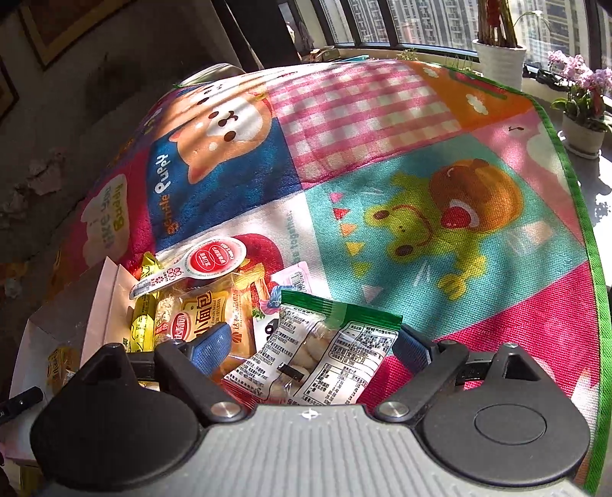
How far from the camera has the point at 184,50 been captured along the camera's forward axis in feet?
3.280

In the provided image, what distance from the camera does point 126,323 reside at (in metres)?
0.209

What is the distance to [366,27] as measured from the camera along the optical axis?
7.594 ft

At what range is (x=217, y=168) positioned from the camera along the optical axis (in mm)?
316

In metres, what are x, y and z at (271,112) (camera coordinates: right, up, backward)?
(-0.049, 0.182, -0.320)

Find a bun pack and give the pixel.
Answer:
(209, 317)

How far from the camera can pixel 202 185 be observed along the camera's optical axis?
317 millimetres

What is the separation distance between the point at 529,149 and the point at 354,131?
0.194 m

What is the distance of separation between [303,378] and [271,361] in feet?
0.063

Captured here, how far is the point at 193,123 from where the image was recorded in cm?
35.5

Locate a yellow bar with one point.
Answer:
(144, 310)

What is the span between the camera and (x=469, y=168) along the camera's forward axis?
23.0 centimetres

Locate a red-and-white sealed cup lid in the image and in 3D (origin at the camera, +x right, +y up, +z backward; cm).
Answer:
(199, 266), at (-9.5, -0.6, -23.3)

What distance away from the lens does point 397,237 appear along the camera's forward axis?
216 millimetres

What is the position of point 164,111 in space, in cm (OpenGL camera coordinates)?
(-28.3, 28.7, -44.8)

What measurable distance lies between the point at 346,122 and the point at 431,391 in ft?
0.986

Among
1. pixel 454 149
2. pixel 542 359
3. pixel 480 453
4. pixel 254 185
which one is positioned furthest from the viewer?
pixel 254 185

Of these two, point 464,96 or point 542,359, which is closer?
point 542,359

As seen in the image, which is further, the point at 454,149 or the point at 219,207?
the point at 219,207

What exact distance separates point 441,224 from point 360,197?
8.1 centimetres
